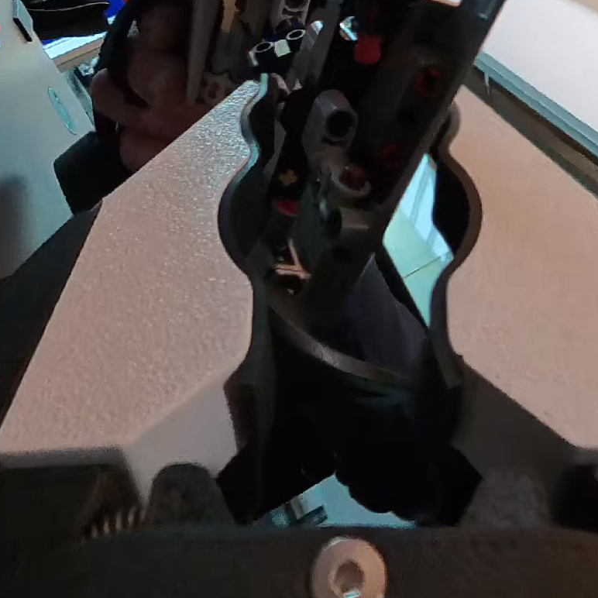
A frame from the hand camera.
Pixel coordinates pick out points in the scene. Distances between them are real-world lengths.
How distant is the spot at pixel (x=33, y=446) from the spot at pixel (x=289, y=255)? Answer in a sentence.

The spot at pixel (x=33, y=446) lies at a distance from the spot at pixel (x=289, y=255) of about 2.6 inches.

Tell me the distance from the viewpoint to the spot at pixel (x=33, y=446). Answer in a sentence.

The camera is separated from the spot at pixel (x=33, y=446) by 2.8 inches.

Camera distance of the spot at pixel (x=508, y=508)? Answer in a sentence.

The image puts the spot at pixel (x=508, y=508) at a depth of 2.4 inches.

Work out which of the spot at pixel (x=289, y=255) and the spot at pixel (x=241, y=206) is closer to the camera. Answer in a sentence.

The spot at pixel (x=289, y=255) and the spot at pixel (x=241, y=206) differ in depth, and the closer of them is the spot at pixel (x=241, y=206).

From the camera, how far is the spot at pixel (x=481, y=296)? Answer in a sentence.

Seen from the camera, the spot at pixel (x=481, y=296) lies at a depth of 3.1 inches.

